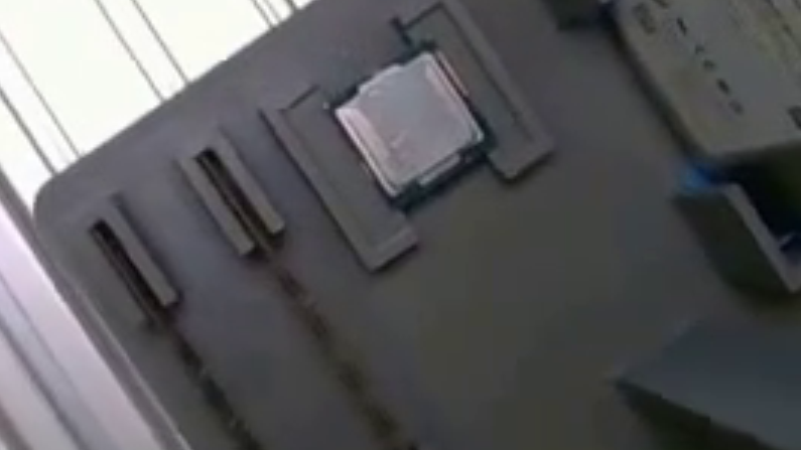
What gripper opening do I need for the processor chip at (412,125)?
About 3.3cm

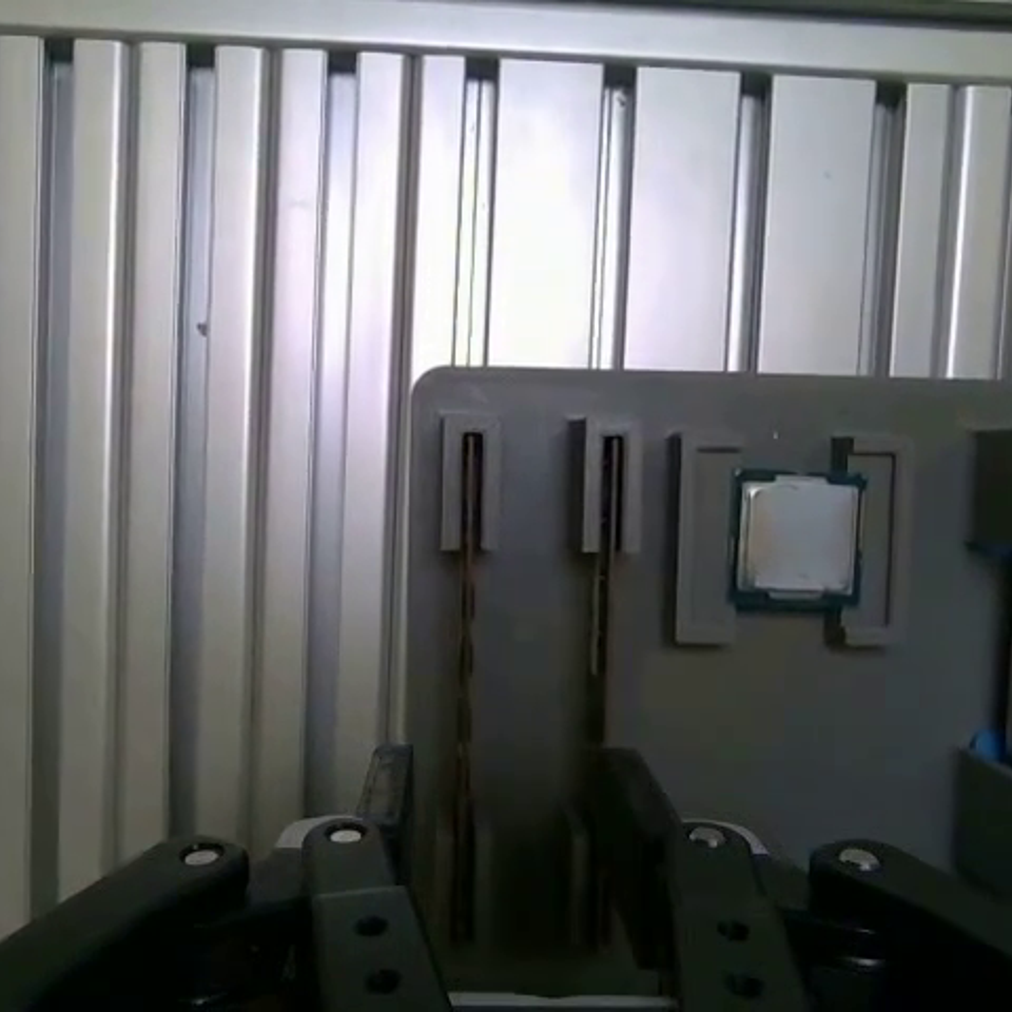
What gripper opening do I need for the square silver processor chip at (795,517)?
About 3.2cm

